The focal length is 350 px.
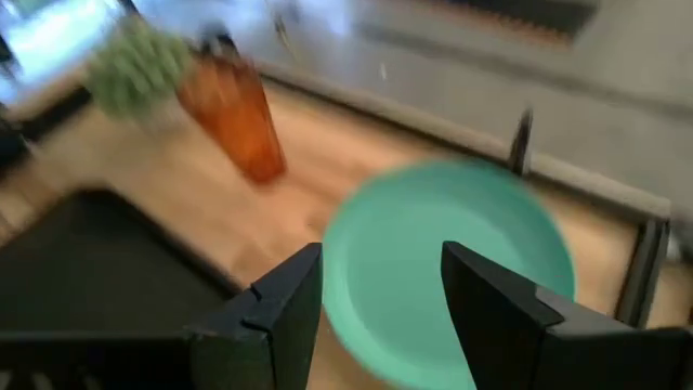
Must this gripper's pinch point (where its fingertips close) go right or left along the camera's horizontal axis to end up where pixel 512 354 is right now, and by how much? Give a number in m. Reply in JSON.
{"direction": "right", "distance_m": 0.021}

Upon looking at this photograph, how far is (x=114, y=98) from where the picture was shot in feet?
1.595

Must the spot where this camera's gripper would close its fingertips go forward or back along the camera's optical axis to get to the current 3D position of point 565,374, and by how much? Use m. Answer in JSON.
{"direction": "back", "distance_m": 0.055}

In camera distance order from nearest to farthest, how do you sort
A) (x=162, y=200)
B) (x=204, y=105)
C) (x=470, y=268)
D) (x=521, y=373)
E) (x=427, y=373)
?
(x=521, y=373)
(x=470, y=268)
(x=427, y=373)
(x=204, y=105)
(x=162, y=200)

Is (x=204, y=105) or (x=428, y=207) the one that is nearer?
(x=204, y=105)

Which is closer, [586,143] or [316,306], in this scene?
[316,306]

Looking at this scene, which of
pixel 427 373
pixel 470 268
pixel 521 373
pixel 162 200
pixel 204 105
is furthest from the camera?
pixel 162 200

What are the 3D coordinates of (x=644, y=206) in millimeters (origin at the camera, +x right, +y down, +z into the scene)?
(310, 11, 371)

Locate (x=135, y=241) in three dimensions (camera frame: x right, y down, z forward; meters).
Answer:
(-0.274, 0.057, 0.441)

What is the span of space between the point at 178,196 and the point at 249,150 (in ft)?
0.438

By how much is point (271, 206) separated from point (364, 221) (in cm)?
12.5

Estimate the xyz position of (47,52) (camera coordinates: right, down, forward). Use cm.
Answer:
(-61.1, -28.6, 69.7)

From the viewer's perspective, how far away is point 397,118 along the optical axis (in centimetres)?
48.4

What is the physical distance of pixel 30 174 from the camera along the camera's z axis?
533 mm

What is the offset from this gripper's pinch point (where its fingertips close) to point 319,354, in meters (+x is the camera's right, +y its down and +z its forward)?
(-0.043, 0.138, 0.236)

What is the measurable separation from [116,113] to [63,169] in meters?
0.126

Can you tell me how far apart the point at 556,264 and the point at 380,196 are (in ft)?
0.638

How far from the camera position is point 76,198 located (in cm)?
49.3

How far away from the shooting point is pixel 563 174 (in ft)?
1.332

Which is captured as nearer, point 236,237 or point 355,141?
point 236,237

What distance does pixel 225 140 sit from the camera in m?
0.406

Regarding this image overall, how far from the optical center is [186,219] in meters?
0.453

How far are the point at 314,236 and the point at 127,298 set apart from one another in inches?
8.90

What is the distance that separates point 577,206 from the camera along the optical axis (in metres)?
0.392

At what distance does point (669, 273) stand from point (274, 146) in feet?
1.456

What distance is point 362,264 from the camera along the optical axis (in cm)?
38.4

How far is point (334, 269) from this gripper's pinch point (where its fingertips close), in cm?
26.8
